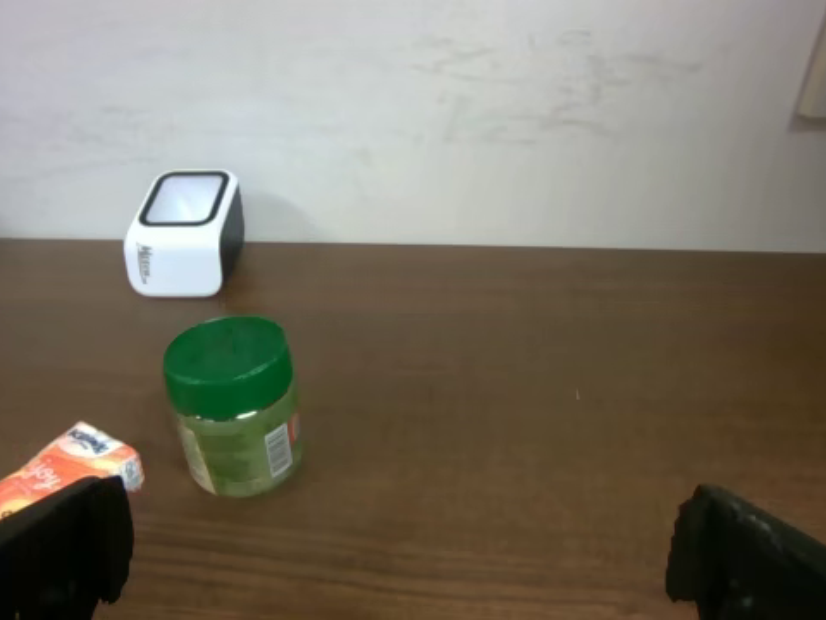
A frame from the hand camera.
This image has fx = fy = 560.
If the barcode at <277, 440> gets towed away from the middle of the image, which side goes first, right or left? Left
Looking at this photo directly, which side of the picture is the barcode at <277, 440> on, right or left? Left
